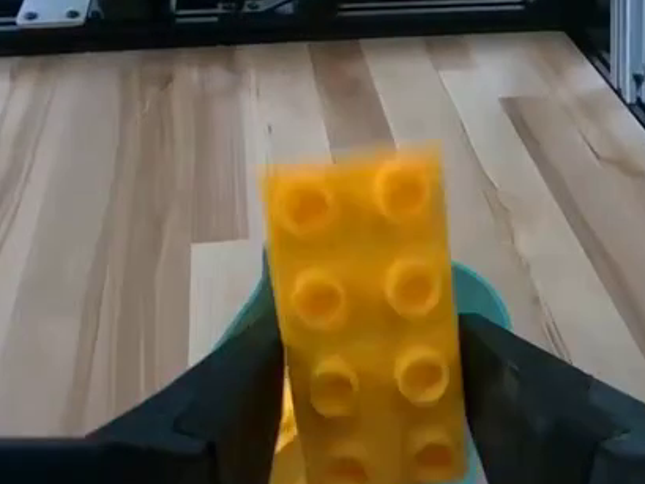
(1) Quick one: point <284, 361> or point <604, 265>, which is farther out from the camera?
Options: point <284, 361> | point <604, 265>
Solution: point <604, 265>
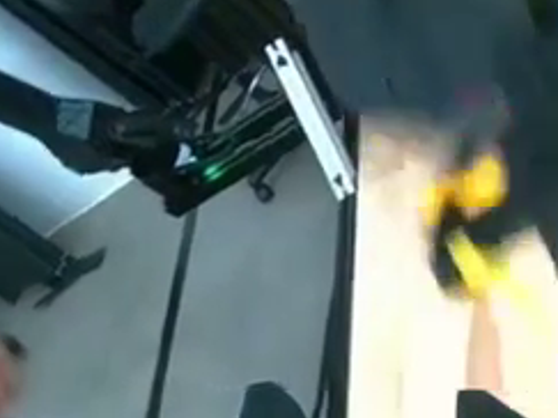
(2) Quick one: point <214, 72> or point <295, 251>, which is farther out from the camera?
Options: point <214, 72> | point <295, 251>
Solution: point <214, 72>
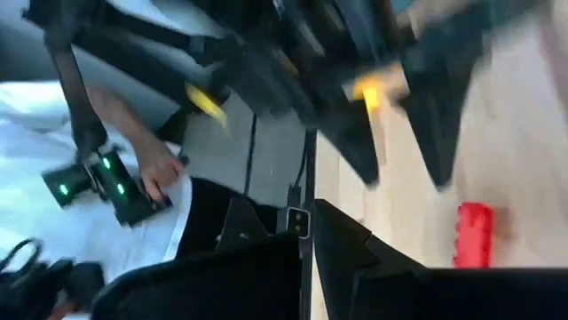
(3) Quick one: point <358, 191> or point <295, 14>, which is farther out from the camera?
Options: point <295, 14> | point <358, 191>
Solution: point <358, 191>
